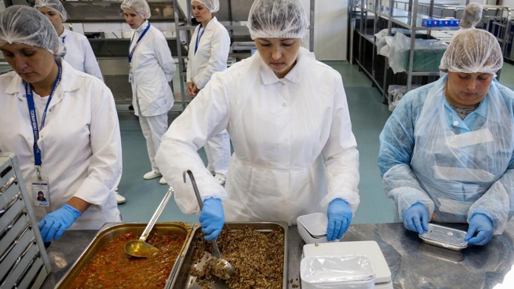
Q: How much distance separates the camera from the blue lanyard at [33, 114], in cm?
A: 162.8 cm
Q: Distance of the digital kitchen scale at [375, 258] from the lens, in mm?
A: 1335 mm
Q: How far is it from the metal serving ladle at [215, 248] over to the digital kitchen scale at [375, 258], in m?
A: 0.452 m
